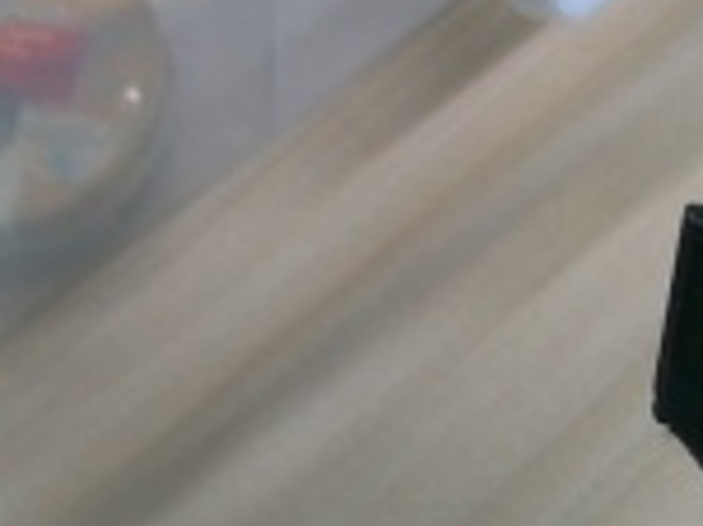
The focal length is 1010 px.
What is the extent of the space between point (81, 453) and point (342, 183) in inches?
2.99

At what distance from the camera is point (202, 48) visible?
0.735 feet

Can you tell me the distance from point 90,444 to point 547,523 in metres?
0.08

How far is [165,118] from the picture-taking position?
0.22 m

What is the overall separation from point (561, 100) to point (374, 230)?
52 mm

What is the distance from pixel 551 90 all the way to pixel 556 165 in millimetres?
19

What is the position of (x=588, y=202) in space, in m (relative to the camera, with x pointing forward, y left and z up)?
(0.215, -0.048, 0.013)

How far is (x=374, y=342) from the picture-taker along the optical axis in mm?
200

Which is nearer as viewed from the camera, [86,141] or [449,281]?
[86,141]

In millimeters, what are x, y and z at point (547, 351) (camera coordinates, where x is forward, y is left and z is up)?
(202, -36, -17)

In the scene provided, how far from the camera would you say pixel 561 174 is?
8.56 inches

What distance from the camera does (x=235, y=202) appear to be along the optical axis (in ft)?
0.69

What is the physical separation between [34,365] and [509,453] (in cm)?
9.1

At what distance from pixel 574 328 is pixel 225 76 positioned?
3.56 inches

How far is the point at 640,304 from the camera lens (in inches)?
8.15

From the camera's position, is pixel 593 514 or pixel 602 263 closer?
pixel 593 514

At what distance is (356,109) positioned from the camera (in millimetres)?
221

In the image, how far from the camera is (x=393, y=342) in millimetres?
200

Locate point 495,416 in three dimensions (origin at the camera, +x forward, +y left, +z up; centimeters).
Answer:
(19.6, -2.6, -2.8)

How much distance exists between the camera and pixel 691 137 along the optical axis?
22.3 centimetres

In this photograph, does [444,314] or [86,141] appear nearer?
[86,141]
